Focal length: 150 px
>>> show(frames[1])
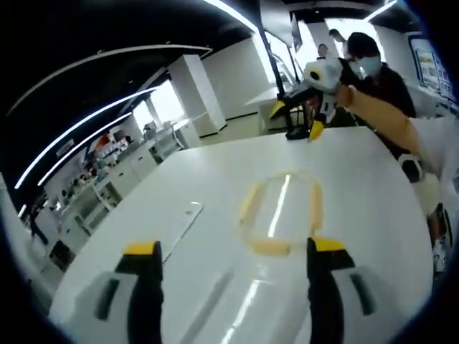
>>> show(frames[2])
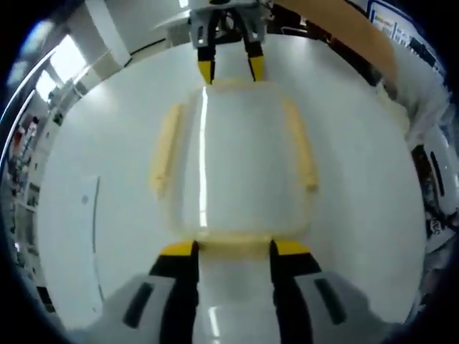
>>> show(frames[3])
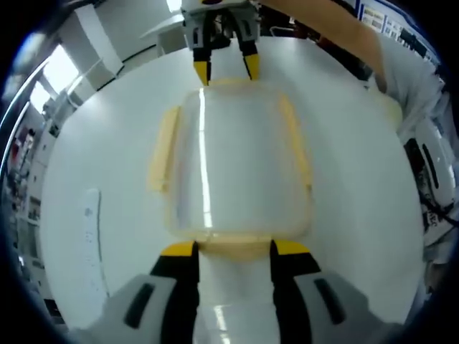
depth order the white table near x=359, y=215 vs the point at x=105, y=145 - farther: The point at x=105, y=145
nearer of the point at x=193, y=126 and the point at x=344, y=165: The point at x=344, y=165
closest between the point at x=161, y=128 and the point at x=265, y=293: The point at x=265, y=293
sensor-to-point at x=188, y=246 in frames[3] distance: 0.09 m
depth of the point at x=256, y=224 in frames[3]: 0.14 m
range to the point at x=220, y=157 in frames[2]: 0.16 m
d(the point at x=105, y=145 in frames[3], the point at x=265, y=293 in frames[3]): 0.35 m
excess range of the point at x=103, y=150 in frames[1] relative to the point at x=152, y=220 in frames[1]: 3.36 m
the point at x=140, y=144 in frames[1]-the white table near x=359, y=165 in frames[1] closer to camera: The white table near x=359, y=165 in frames[1]
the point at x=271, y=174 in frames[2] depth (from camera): 0.15 m
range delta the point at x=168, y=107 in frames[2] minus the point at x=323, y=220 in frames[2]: 0.08 m
